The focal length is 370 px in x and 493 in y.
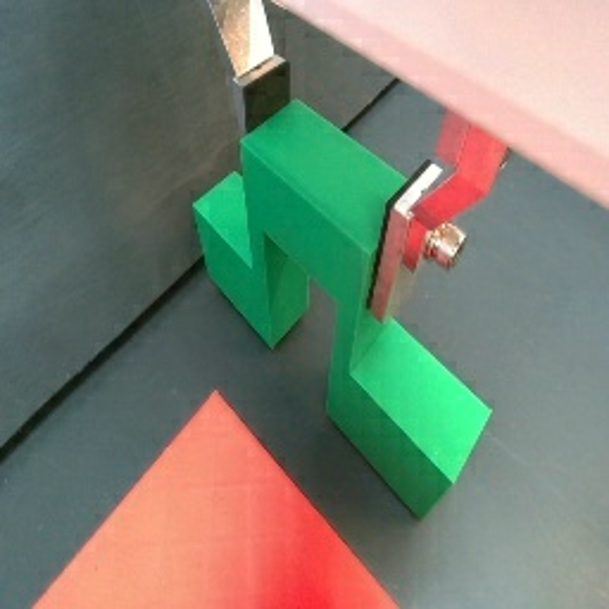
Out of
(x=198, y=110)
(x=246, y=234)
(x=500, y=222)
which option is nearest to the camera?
(x=198, y=110)

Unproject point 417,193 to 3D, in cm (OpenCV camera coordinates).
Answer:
(3.7, -2.7, 11.6)

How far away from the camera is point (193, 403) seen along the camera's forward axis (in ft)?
0.674

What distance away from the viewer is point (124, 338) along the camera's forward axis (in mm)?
226

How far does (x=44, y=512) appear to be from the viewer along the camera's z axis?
18.0cm

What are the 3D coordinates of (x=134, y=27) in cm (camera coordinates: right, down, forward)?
(-6.7, -8.7, 15.2)

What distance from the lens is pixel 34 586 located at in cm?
16.5

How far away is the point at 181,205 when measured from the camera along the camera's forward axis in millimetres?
212

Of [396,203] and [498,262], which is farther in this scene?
[498,262]

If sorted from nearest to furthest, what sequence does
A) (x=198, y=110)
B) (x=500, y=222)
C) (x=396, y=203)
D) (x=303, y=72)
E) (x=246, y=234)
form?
(x=396, y=203) → (x=198, y=110) → (x=246, y=234) → (x=500, y=222) → (x=303, y=72)

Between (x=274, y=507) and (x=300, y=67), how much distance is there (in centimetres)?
24.9

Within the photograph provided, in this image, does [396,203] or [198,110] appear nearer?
[396,203]

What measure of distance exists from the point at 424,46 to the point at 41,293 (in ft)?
0.598

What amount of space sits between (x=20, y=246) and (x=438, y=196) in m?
0.165

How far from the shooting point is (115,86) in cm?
15.6

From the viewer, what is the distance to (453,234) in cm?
11.3

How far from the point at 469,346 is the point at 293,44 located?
208mm

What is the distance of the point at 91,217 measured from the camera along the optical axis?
0.175 metres

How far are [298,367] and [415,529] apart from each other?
8.6 centimetres

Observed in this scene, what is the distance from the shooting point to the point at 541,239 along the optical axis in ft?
0.851

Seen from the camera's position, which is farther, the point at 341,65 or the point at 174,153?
the point at 341,65

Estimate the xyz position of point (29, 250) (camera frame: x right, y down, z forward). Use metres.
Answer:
(-0.116, -0.018, 0.160)

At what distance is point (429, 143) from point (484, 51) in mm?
273
